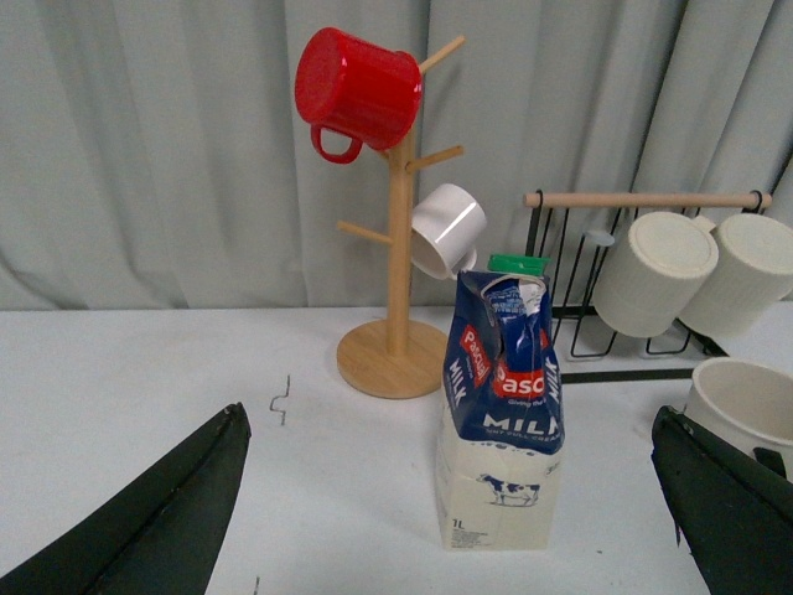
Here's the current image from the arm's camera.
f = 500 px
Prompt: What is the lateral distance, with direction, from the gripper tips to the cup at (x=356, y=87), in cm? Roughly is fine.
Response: 4 centimeters to the left, more or less.

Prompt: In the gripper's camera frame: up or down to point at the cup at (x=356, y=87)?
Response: Needs to go up.

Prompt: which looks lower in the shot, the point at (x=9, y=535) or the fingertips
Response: The point at (x=9, y=535) is lower in the shot.

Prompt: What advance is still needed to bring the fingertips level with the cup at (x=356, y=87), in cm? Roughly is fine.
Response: 28 centimeters more.

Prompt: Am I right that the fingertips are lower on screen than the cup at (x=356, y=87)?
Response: Yes.

